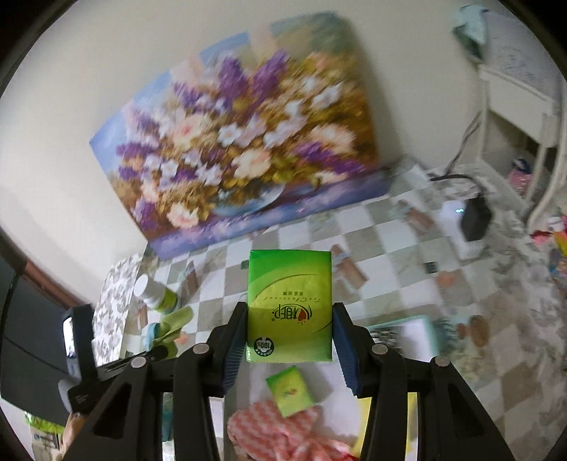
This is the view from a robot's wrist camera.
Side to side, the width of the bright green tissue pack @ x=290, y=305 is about 4 cm.
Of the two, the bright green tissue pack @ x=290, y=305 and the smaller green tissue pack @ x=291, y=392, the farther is the smaller green tissue pack.
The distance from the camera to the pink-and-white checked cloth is 21 cm.
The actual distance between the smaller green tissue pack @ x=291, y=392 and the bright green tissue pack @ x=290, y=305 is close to 20 cm.
